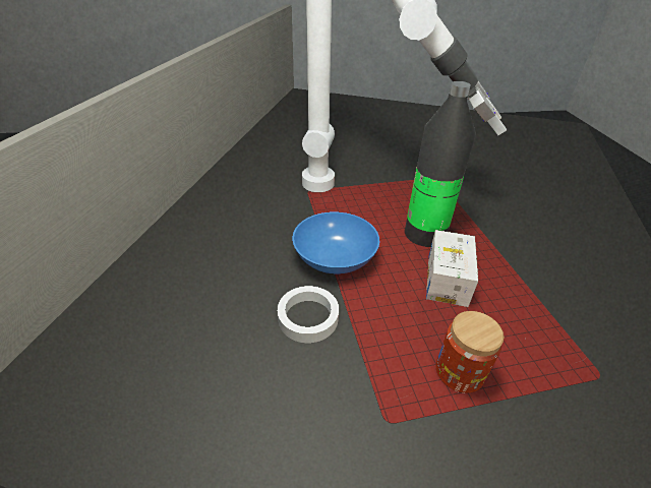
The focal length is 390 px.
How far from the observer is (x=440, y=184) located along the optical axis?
2.318ft

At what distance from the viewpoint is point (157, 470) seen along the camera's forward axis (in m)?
0.475

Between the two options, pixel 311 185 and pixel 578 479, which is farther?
pixel 311 185

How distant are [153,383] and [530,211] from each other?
847mm

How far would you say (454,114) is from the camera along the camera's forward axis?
2.112 ft

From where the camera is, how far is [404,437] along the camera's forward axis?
51.1cm

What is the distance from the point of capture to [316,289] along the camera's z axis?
675 mm

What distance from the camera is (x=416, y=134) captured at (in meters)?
1.214

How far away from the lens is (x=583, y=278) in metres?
0.745

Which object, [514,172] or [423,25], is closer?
[423,25]

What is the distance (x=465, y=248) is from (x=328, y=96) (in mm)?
419

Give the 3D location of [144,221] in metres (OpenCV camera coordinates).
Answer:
(-0.376, -0.048, 0.815)

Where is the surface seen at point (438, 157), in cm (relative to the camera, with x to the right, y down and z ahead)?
(19.6, -15.0, 67.7)

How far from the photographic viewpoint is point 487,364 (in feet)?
1.669

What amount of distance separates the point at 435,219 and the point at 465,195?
0.811 feet

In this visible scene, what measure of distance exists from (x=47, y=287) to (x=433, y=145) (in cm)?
67.0

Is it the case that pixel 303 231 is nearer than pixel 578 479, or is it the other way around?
pixel 578 479
